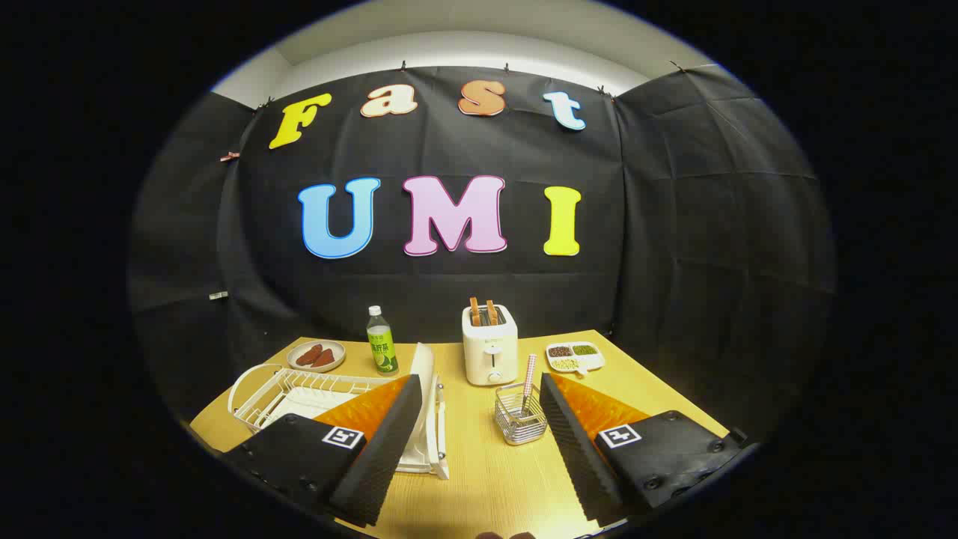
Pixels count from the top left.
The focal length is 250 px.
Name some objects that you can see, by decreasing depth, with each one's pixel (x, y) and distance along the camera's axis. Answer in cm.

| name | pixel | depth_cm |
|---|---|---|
| colorful foam letter | [561, 242] | 89.2 |
| colorful foam letter | [563, 106] | 78.2 |
| colorful foam letter | [431, 202] | 76.7 |
| colorful foam letter | [480, 97] | 71.7 |
| colorful foam letter | [318, 239] | 70.5 |
| white divided plate | [596, 361] | 57.9 |
| green bottle | [379, 332] | 53.2 |
| white toaster | [491, 351] | 48.4 |
| wire mesh basket | [518, 427] | 31.6 |

